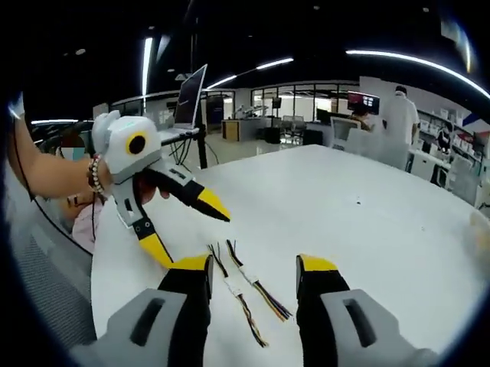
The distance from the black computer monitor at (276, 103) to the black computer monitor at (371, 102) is 278.8 cm.
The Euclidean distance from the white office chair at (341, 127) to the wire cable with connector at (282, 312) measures 211.9 cm.
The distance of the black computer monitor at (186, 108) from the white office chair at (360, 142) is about 102.2 cm.
